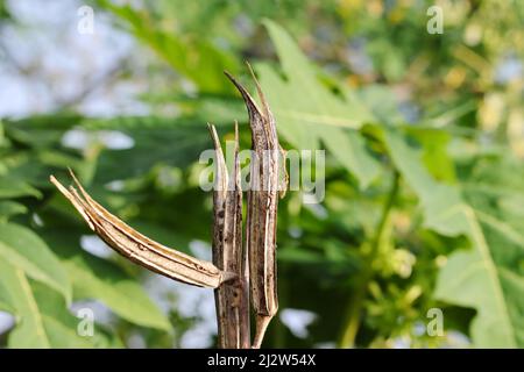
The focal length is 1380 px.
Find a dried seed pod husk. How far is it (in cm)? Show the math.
Location: (261, 210)
Edge pixels: (252, 71), (259, 345)
Span in the image = sqrt((259 - 252)^2 + (345 - 71)^2) = 274 px
True span: about 16.1 cm
Depth = focal length * true span / span in the image = 1380 * 16.1 / 274 = 81.1 cm
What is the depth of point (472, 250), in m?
1.388
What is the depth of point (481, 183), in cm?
153.9
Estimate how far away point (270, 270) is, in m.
0.809
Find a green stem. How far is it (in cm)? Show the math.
Location: (367, 276)
Edge pixels: (344, 348), (397, 173)
Span in the image = sqrt((397 - 344)^2 + (348 - 173)^2) = 183 px
True span: about 18.4 cm
Depth = focal length * true span / span in the image = 1380 * 18.4 / 183 = 138.8 cm
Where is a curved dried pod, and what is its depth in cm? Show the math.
Location: (141, 243)
Edge pixels: (50, 178), (216, 287)
Span in the image = sqrt((216 - 50)^2 + (287 - 178)^2) = 199 px
True span: about 11.5 cm
Depth = focal length * true span / span in the image = 1380 * 11.5 / 199 = 79.7 cm
